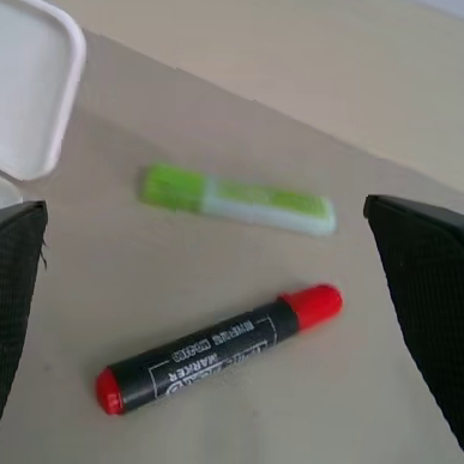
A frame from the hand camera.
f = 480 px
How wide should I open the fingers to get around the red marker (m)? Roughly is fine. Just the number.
0.02

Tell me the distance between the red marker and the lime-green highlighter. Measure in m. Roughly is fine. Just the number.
0.10

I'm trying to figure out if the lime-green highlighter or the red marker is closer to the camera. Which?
red marker

